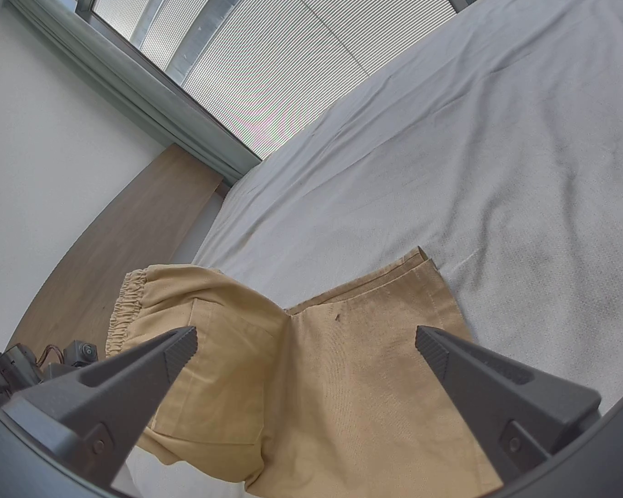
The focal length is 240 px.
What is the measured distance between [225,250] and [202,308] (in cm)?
58.4

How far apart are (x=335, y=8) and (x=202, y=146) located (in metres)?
1.027

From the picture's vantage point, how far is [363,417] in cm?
20.5

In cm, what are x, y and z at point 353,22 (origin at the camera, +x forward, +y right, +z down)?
(76.7, 20.1, -100.8)

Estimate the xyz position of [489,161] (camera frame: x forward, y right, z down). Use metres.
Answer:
(0.237, 0.222, -0.100)

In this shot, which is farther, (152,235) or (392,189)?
(152,235)

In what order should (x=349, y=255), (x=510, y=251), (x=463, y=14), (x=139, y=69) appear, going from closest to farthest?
(x=510, y=251) < (x=349, y=255) < (x=463, y=14) < (x=139, y=69)

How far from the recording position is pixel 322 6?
72.1 cm

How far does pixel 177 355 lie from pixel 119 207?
122.0 centimetres

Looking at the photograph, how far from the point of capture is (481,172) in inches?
9.44

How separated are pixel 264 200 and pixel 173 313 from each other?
2.047 ft

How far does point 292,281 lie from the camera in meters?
0.414

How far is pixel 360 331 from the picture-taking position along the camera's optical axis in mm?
256

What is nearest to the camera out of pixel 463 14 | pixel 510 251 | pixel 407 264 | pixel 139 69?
pixel 510 251

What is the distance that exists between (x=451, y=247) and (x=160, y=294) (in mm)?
296

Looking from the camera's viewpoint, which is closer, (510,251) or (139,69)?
(510,251)

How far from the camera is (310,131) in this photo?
91.7 cm

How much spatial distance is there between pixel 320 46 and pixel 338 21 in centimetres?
14.6

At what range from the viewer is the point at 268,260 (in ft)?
1.711

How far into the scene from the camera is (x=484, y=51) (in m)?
0.334

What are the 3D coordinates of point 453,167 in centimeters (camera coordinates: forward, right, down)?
(27.7, 19.1, -10.2)

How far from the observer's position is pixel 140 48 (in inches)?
35.01

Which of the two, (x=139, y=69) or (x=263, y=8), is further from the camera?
(x=139, y=69)
